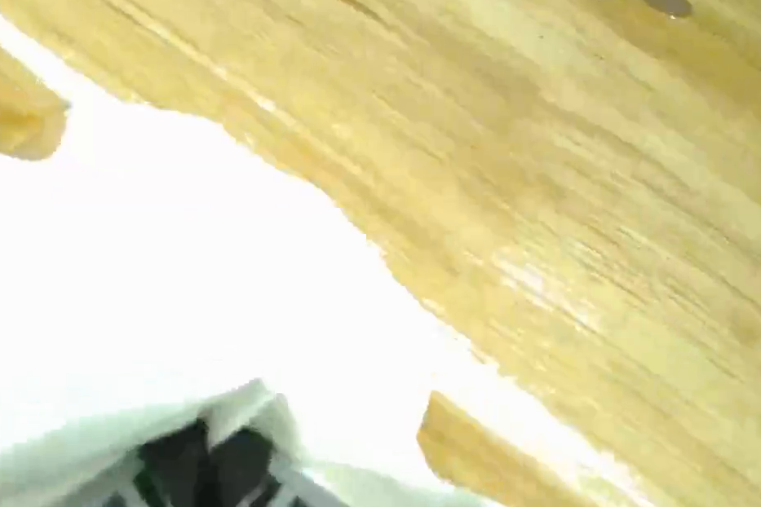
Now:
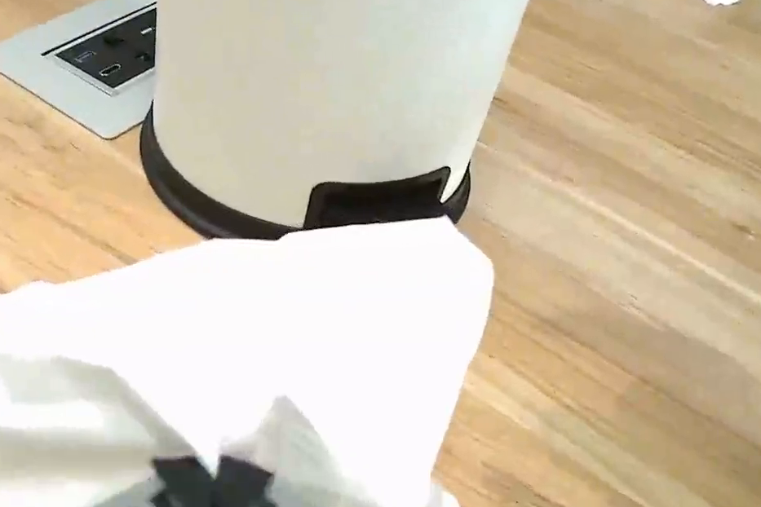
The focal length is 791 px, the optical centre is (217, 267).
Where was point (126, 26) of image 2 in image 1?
out of view
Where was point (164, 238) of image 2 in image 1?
out of view
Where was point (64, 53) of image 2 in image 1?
out of view
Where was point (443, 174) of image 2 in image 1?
out of view
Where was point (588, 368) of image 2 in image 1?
out of view
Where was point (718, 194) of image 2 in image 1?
out of view
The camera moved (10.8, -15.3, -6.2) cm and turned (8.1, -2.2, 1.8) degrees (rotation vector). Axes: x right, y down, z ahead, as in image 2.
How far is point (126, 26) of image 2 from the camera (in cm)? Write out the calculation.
Same point in image 1: out of view, so can't triangulate
Depth by eye: about 52.4 cm
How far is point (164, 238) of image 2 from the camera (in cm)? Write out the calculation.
Same point in image 1: out of view, so can't triangulate
Depth by eye: about 38.9 cm
